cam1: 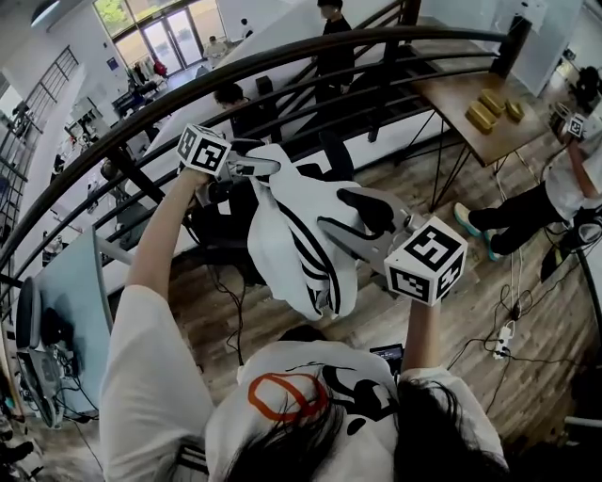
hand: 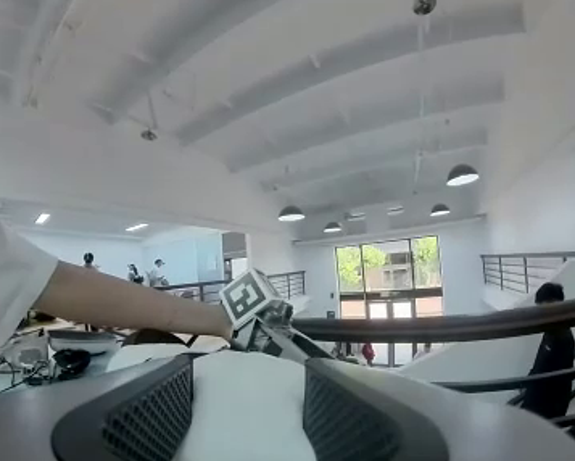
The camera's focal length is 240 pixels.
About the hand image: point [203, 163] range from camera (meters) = 4.6
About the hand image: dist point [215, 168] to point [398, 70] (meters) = 3.7
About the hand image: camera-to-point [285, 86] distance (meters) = 3.3
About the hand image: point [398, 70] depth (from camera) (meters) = 3.0
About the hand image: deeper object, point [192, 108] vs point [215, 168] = point [215, 168]
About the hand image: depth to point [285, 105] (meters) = 3.7
